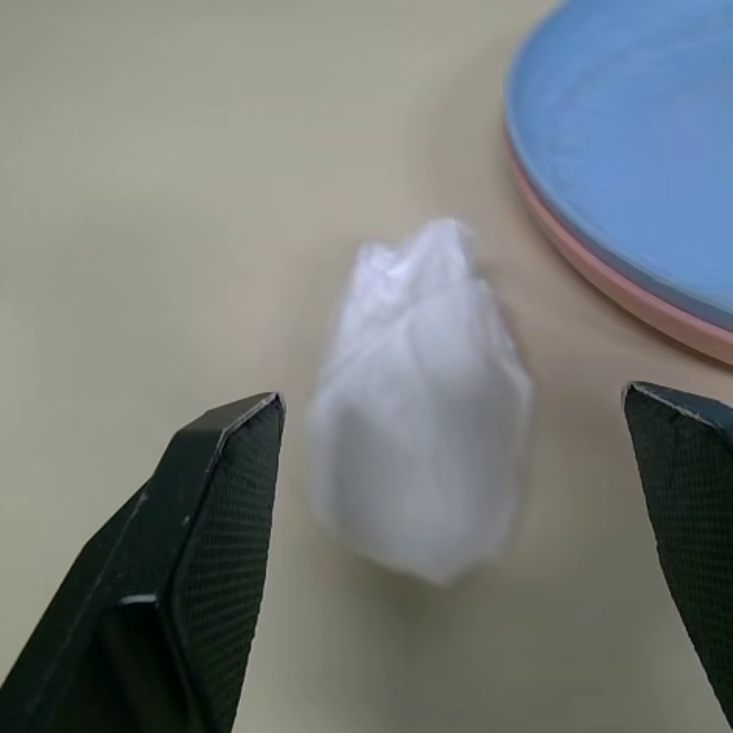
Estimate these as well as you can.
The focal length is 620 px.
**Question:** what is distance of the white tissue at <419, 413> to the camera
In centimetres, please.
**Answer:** about 13.5 cm

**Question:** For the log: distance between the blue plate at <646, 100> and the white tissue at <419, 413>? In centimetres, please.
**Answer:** about 15.0 cm

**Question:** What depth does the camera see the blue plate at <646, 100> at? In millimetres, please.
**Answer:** about 210 mm

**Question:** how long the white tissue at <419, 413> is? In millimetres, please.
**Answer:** about 82 mm

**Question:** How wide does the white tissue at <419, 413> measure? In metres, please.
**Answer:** about 0.047 m

